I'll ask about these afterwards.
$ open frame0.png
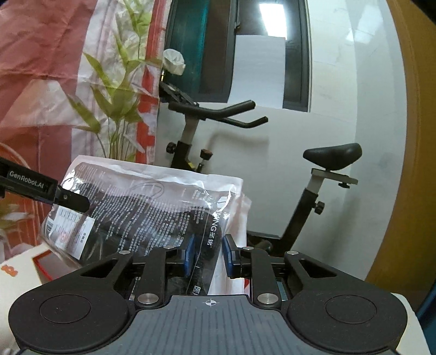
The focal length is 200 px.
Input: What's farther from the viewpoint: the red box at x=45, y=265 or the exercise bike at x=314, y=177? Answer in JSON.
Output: {"estimate": "exercise bike"}
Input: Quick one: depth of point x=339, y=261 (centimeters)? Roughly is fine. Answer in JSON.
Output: {"estimate_cm": 76}
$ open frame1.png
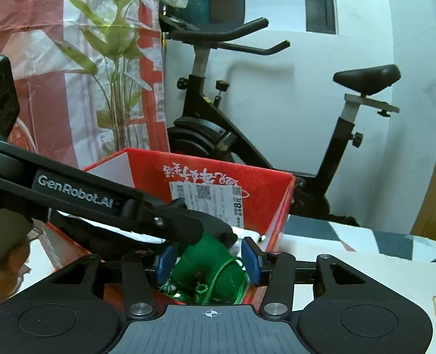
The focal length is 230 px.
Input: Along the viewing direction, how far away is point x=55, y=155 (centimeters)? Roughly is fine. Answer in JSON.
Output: {"estimate_cm": 47}
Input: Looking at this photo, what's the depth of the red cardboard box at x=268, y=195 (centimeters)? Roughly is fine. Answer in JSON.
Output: {"estimate_cm": 31}
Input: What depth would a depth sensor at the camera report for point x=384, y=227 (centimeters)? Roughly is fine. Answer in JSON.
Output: {"estimate_cm": 68}
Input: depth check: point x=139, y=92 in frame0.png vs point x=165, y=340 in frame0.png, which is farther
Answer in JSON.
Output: {"estimate": "point x=139, y=92 in frame0.png"}
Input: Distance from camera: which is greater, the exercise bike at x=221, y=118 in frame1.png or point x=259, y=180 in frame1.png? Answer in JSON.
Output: {"estimate": "exercise bike at x=221, y=118 in frame1.png"}
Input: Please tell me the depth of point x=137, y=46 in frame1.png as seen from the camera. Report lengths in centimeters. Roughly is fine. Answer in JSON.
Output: {"estimate_cm": 62}
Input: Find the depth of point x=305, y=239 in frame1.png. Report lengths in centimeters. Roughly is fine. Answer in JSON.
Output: {"estimate_cm": 36}
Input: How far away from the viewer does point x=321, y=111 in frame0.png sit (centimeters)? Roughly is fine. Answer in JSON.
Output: {"estimate_cm": 86}
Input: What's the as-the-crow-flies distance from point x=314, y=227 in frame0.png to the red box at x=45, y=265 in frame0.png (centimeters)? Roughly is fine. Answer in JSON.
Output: {"estimate_cm": 114}
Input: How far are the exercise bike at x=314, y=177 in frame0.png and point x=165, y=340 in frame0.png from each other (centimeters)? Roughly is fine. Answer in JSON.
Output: {"estimate_cm": 79}
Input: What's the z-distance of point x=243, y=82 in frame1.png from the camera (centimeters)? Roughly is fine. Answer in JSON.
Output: {"estimate_cm": 103}
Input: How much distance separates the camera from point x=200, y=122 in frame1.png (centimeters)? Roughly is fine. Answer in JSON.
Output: {"estimate_cm": 88}
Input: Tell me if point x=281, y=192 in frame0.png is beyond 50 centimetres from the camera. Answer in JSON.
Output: {"estimate": true}
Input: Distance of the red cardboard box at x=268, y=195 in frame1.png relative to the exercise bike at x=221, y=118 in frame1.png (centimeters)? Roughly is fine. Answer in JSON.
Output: {"estimate_cm": 60}
